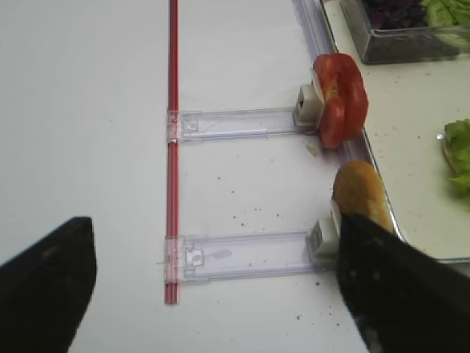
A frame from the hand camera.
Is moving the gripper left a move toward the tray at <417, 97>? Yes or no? No
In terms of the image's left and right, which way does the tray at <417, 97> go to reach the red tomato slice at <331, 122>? Left
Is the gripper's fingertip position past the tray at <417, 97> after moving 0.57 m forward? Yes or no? Yes
